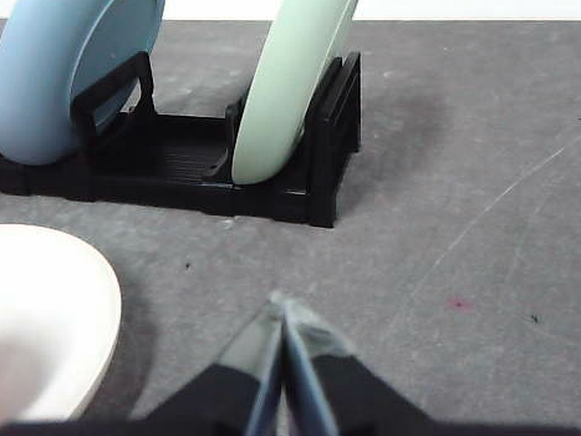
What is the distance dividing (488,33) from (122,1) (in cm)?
46.3

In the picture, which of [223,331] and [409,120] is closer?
[223,331]

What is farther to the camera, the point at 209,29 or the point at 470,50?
the point at 209,29

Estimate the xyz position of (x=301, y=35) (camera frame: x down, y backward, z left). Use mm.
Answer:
(-91, -278, -6)

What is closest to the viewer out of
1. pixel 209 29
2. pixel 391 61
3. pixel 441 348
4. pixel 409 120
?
pixel 441 348

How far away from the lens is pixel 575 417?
0.244 meters

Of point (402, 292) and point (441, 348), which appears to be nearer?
point (441, 348)

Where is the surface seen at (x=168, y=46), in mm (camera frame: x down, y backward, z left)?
(-218, -707, 155)

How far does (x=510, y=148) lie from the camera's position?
434 millimetres

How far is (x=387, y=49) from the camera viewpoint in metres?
0.642

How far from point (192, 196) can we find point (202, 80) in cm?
26.0

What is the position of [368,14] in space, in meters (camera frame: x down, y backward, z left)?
(-0.273, -0.748, -0.105)

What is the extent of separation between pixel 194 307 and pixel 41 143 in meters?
0.161

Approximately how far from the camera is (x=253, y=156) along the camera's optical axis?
0.320 meters

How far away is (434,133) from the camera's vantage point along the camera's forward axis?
1.526ft

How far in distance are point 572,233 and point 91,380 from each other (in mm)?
283

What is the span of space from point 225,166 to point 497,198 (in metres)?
0.185

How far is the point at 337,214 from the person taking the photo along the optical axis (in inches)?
14.90

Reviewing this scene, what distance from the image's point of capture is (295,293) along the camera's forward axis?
318 mm

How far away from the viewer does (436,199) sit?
38.4 cm

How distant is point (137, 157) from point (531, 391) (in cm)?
32.9

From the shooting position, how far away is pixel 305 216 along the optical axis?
0.368 m

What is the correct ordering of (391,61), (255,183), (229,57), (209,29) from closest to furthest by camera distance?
(255,183)
(391,61)
(229,57)
(209,29)
